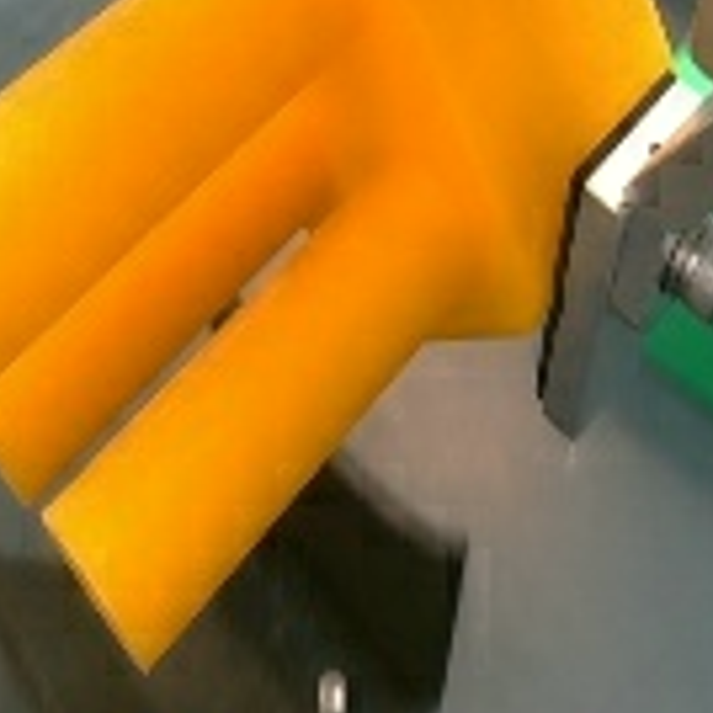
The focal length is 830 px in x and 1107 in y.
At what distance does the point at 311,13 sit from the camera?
0.12 m

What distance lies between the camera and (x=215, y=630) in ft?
0.95

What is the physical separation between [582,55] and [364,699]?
19.4 centimetres

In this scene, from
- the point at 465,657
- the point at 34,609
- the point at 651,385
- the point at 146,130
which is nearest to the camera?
the point at 146,130

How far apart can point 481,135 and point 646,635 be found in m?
0.22

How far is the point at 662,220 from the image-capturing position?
0.364 ft

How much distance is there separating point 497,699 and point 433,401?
104 millimetres

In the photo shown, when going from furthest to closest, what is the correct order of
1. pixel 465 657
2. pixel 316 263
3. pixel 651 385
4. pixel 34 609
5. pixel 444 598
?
pixel 651 385 → pixel 465 657 → pixel 34 609 → pixel 444 598 → pixel 316 263

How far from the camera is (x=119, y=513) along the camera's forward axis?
0.11 meters

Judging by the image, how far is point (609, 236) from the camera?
11.3cm

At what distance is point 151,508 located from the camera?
0.11 metres

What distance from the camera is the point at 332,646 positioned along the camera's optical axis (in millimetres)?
287

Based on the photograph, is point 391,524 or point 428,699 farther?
point 428,699

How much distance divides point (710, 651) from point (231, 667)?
17.3 cm

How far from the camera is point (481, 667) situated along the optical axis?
0.959 ft

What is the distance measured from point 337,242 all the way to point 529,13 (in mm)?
39

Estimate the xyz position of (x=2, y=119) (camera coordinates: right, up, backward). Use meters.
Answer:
(-0.042, 0.021, -0.102)

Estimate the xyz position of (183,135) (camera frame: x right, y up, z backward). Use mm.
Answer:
(-22, 21, -108)

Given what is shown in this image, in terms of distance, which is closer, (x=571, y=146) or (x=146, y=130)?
(x=146, y=130)

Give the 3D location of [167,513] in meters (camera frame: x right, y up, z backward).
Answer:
(-0.025, -0.016, -0.113)

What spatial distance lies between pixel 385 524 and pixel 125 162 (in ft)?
0.53

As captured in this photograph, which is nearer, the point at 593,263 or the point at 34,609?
the point at 593,263

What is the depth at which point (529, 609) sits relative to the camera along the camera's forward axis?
0.30m
